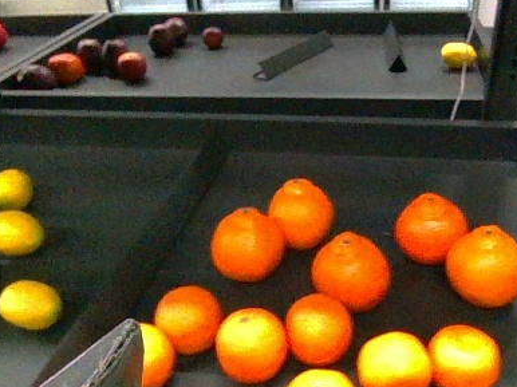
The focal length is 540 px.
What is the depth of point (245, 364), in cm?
54.7
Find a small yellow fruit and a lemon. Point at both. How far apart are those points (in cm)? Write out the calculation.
Small yellow fruit: at (10, 190), depth: about 87.0 cm
Lemon: at (12, 230), depth: about 76.7 cm
Offset in the image plane: about 9.1 cm
Depth offset = 87.0 - 76.7 = 10.3 cm
Straight-line distance = sqrt(offset in the image plane^2 + depth offset^2) = sqrt(9.1^2 + 10.3^2) = 13.7 cm
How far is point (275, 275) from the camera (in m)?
0.733
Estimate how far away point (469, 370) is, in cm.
52.9
